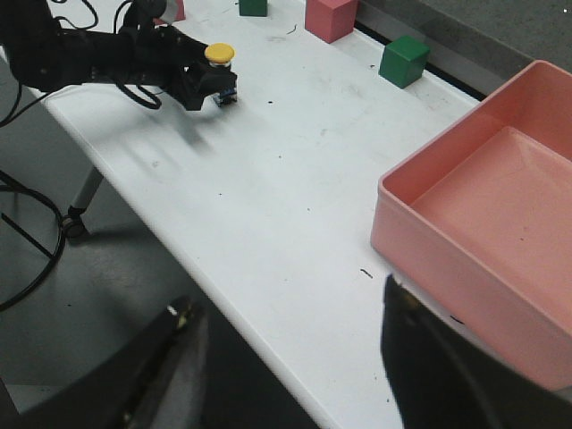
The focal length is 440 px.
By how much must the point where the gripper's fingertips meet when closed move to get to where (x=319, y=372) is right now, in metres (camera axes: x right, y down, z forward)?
(0.031, 0.123, 0.292)

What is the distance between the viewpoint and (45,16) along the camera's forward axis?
0.411 m

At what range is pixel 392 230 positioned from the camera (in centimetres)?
43.6

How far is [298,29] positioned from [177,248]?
17.88 inches

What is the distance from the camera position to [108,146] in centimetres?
56.4

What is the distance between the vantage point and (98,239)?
1337 mm

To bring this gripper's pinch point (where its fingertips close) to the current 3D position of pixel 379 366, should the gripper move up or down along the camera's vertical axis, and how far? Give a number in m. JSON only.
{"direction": "down", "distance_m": 0.120}

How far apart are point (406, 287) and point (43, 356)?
103.6 centimetres

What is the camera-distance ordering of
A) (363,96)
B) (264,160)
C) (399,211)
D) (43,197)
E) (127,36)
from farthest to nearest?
(43,197) > (363,96) > (264,160) > (127,36) > (399,211)

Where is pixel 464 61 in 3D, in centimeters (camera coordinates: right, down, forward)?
(26.0, -20.5, 63.6)

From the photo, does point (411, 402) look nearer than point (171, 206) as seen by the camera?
Yes

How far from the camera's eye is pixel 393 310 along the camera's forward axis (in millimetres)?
101

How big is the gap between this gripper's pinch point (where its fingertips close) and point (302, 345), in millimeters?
323

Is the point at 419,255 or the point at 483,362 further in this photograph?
the point at 419,255

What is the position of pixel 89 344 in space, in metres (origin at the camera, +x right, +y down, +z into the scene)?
(-0.501, 0.364, 1.150)

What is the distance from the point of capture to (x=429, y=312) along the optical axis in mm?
97

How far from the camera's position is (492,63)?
0.599 metres

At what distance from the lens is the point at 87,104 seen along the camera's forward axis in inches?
23.95

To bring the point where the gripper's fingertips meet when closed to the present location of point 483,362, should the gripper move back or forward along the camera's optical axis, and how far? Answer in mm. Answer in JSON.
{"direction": "back", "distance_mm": 39}

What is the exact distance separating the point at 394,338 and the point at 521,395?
3.6 centimetres

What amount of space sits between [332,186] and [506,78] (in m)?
0.285

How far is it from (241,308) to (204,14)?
1.777ft

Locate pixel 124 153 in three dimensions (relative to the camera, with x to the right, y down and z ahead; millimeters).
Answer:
(-200, -64, 558)

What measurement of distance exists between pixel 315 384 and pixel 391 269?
0.149 meters

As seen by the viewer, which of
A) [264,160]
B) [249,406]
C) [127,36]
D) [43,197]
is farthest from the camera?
[43,197]

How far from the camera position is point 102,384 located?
7.4 cm

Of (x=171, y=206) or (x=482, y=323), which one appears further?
(x=171, y=206)
